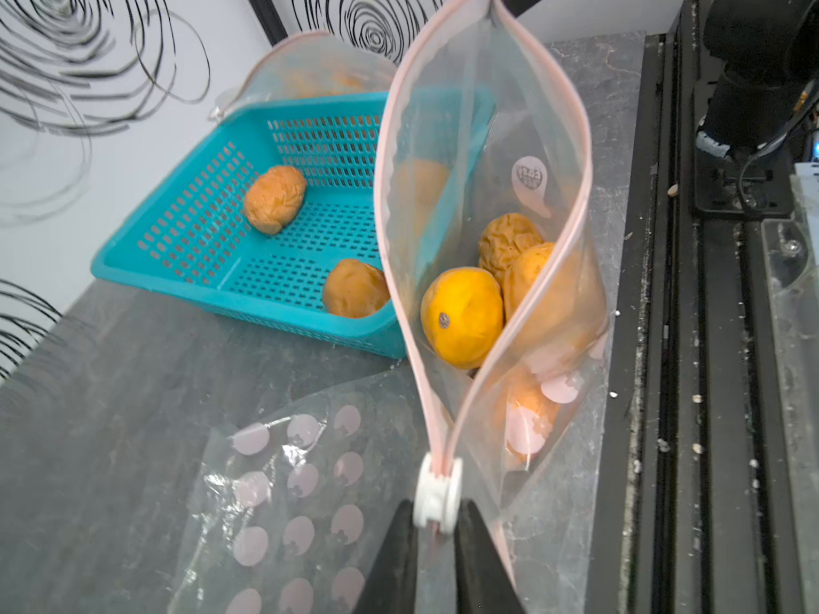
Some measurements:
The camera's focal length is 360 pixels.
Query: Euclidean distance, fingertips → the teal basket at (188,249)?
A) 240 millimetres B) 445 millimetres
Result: B
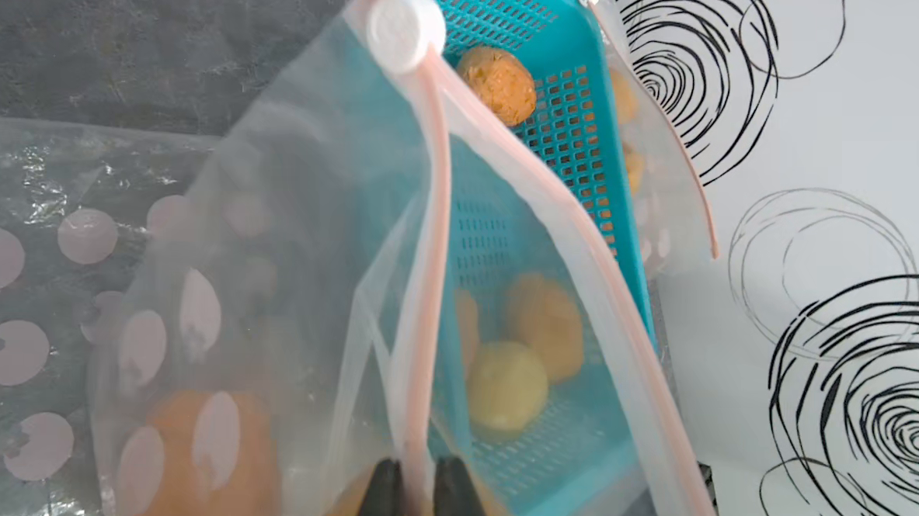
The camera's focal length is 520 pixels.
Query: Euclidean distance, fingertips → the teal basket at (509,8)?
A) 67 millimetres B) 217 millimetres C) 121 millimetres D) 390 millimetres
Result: D
